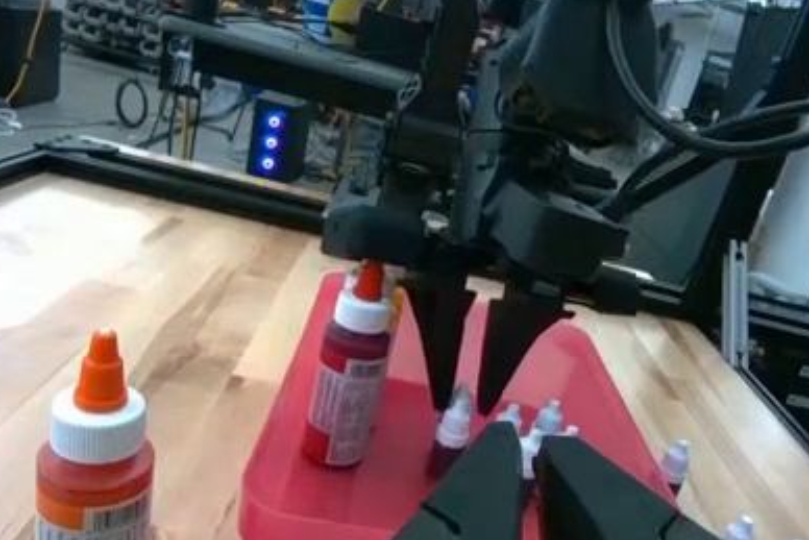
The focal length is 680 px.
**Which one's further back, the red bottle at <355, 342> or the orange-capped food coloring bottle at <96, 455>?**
the red bottle

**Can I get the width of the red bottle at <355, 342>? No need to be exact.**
3 cm

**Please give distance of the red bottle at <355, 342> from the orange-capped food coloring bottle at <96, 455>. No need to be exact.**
15 cm

